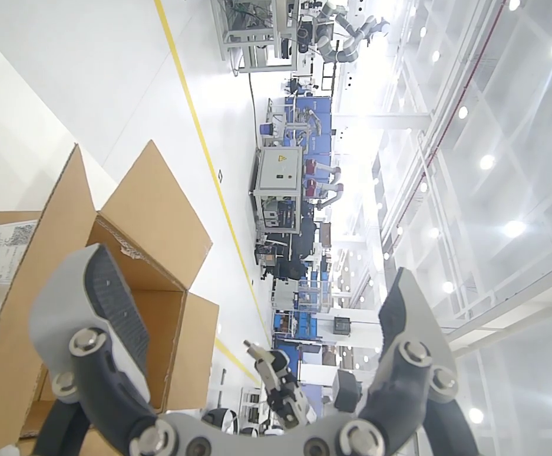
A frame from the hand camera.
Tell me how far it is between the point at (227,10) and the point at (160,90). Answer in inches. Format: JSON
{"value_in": 75}

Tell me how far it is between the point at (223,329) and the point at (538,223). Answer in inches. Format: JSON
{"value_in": 166}

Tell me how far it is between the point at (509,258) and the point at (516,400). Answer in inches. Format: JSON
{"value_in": 76}

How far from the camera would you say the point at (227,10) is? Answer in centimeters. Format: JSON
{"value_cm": 319}

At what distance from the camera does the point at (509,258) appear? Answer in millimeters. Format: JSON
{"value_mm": 3988}

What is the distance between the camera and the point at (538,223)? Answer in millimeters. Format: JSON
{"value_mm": 3552}

